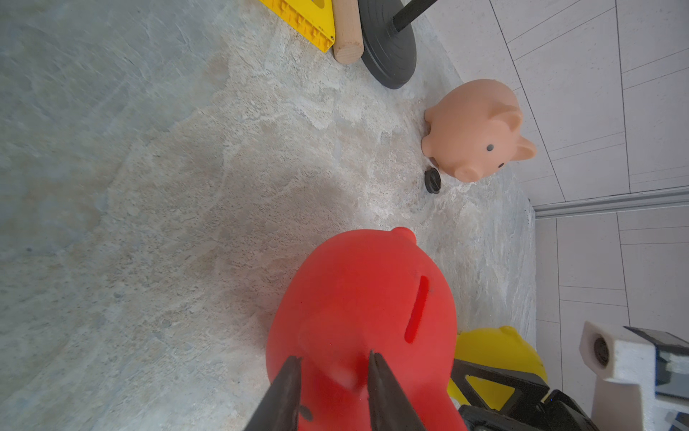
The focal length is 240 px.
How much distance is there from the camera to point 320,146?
215mm

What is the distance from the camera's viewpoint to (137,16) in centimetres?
13.7

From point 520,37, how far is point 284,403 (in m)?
0.56

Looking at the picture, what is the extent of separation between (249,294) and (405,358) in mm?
114

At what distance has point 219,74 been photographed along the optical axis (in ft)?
0.54

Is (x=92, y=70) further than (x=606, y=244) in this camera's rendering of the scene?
No

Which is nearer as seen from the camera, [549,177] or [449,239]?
[449,239]

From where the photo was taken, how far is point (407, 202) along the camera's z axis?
29.7cm

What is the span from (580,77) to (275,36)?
53.9 centimetres

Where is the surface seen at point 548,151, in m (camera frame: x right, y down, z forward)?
(0.514, -0.168, 0.574)

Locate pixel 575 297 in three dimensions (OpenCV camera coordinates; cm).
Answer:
(65.1, 17.9, 64.6)

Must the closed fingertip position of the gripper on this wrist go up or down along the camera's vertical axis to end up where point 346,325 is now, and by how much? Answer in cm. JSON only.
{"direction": "up", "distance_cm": 1.7}

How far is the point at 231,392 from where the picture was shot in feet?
0.50

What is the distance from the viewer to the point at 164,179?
139 mm

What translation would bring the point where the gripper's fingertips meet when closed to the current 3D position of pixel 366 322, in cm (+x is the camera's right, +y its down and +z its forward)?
(1.2, -1.8, -0.7)

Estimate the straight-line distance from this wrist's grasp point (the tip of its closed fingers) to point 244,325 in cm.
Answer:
9.0

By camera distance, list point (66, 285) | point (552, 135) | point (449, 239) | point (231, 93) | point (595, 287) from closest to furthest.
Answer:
point (66, 285)
point (231, 93)
point (449, 239)
point (552, 135)
point (595, 287)

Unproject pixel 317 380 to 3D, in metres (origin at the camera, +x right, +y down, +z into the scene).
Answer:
(-0.005, 0.049, 0.081)

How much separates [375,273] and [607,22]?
0.53m

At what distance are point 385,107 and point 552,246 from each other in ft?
2.48

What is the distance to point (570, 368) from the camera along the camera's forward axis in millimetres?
605

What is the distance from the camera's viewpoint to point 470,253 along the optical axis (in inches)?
15.90

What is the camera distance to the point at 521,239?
60.4cm

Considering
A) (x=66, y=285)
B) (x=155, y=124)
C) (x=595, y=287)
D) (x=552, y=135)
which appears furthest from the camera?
(x=595, y=287)

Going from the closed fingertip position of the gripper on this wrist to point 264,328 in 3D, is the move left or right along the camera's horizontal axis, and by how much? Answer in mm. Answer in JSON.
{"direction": "left", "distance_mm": 49}

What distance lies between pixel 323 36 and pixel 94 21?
16.1 centimetres

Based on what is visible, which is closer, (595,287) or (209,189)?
(209,189)
